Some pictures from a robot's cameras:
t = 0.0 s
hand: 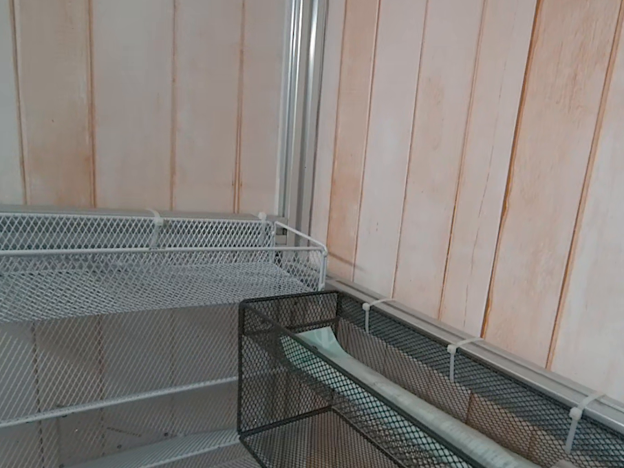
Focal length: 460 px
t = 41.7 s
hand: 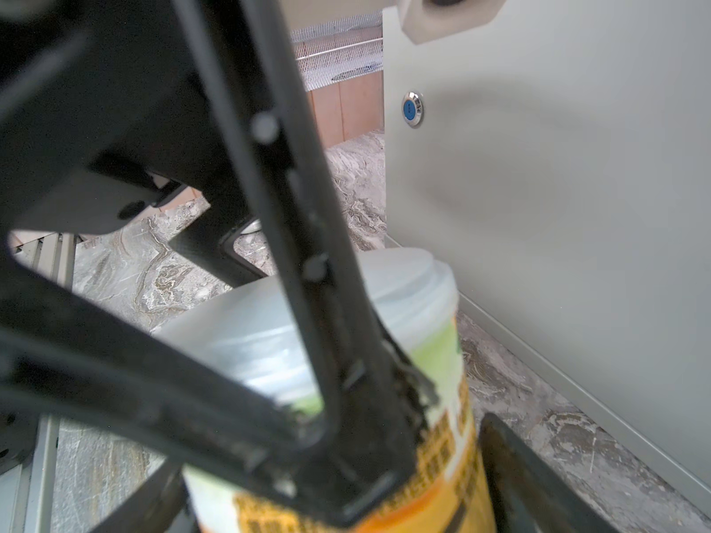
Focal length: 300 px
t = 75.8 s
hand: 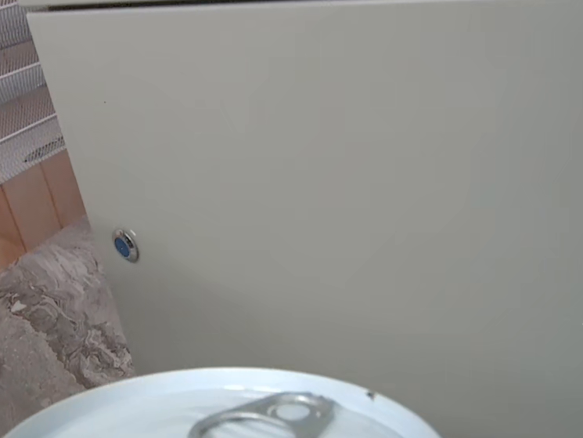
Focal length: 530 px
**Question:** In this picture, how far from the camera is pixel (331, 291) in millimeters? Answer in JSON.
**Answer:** {"estimate_mm": 277}

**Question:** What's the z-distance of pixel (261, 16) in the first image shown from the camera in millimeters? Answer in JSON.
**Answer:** {"estimate_mm": 560}

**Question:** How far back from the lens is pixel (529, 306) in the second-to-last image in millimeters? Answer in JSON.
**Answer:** {"estimate_mm": 246}

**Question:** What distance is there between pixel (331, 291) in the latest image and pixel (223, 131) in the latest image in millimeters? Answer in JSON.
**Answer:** {"estimate_mm": 95}

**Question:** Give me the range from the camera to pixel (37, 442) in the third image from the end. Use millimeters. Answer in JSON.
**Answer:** {"estimate_mm": 483}

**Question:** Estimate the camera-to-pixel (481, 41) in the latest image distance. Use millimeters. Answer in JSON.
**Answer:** {"estimate_mm": 187}

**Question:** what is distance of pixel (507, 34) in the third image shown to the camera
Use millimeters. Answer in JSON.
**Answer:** {"estimate_mm": 182}

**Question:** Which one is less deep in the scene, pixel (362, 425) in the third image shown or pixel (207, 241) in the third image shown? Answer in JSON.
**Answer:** {"estimate": "pixel (362, 425) in the third image shown"}

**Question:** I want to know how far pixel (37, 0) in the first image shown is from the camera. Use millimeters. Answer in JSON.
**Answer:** {"estimate_mm": 472}

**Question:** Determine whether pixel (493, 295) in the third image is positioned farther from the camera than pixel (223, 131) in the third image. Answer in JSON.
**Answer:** {"estimate": false}

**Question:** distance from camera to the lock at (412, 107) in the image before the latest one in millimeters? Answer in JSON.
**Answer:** {"estimate_mm": 259}

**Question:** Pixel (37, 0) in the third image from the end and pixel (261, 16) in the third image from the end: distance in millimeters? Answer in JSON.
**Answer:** {"estimate_mm": 202}

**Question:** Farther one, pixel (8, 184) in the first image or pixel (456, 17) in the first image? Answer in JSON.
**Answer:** {"estimate": "pixel (8, 184) in the first image"}

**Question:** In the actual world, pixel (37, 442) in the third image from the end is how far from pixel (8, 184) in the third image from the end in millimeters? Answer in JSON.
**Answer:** {"estimate_mm": 229}

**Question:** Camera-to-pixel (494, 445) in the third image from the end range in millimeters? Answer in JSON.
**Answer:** {"estimate_mm": 245}

